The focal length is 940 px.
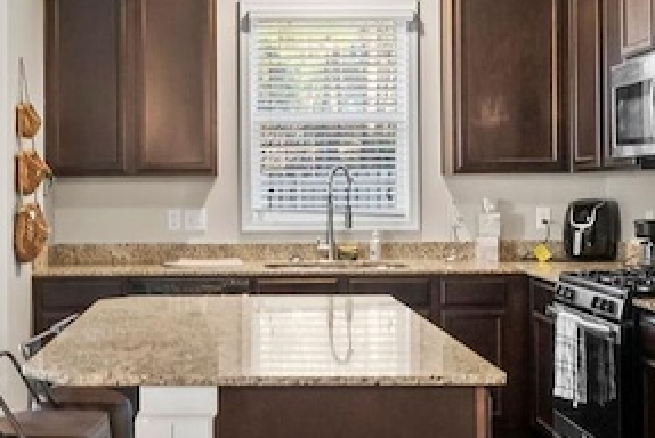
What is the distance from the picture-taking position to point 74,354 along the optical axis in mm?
2171

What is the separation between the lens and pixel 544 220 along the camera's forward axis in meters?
5.39

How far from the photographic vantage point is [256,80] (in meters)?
5.24

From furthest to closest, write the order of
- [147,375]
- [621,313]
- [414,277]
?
1. [414,277]
2. [621,313]
3. [147,375]

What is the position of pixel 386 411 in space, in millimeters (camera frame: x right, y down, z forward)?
(126, 422, 2111)

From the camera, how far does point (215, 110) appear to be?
4990 millimetres

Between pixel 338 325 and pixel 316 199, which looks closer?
pixel 338 325

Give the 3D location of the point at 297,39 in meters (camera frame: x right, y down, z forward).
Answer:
(-0.17, -1.02, 5.27)

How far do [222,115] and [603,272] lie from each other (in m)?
2.20

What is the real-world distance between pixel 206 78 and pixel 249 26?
52cm

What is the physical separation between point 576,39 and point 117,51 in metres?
2.39

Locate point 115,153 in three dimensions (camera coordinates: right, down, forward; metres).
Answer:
(-1.12, -0.34, 4.85)

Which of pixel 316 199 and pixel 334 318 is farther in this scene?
pixel 316 199

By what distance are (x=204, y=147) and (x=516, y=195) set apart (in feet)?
5.87

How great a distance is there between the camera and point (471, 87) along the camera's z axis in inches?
199

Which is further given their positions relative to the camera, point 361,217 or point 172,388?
point 361,217

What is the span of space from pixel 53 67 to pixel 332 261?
1.80 m

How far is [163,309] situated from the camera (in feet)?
9.86

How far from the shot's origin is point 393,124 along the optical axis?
210 inches

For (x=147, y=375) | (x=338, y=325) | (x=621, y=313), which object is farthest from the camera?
(x=621, y=313)

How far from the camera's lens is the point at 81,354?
2.17m

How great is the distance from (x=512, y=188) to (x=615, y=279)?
4.96 ft

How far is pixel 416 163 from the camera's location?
17.5 feet
